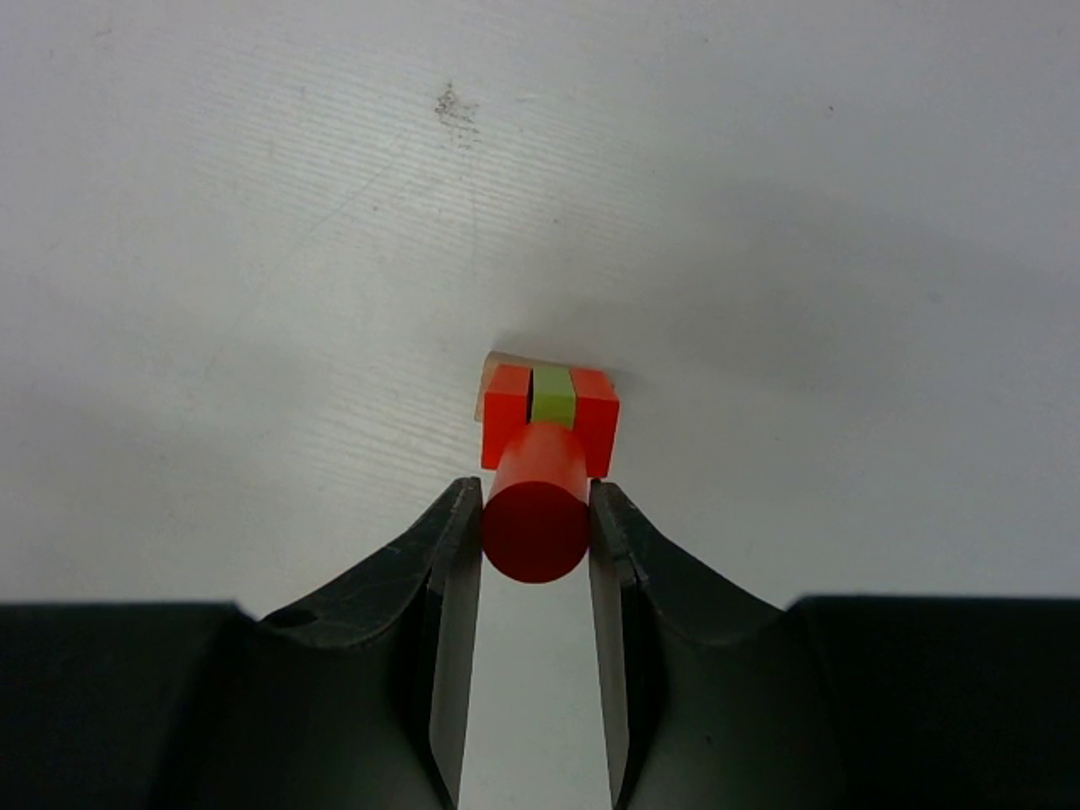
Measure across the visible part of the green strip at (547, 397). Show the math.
Real span ≈ 1.3 cm
Endpoints: (532, 397), (574, 397)
Apparent span = 574 - 532 = 42 px
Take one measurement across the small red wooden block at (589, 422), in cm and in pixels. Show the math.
Real span ≈ 1.3 cm
Endpoints: (574, 423), (616, 421)
Apparent span = √((616 - 574)² + (423 - 421)²) = 42 px
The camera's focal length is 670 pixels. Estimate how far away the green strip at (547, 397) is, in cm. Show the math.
Depth = focal length × real span / apparent span = 670 × 1.3 / 42 = 20.7 cm
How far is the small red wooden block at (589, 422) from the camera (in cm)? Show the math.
Depth = focal length × real span / apparent span = 670 × 1.3 / 42 = 20.7 cm
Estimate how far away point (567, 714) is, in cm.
31.1
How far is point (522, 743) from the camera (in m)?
0.315
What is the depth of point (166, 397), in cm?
27.6
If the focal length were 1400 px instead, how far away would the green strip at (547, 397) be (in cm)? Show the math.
Depth = focal length × real span / apparent span = 1400 × 1.3 / 42 = 43.3 cm
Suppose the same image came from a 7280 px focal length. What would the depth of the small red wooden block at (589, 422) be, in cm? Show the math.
Depth = focal length × real span / apparent span = 7280 × 1.3 / 42 = 225.3 cm
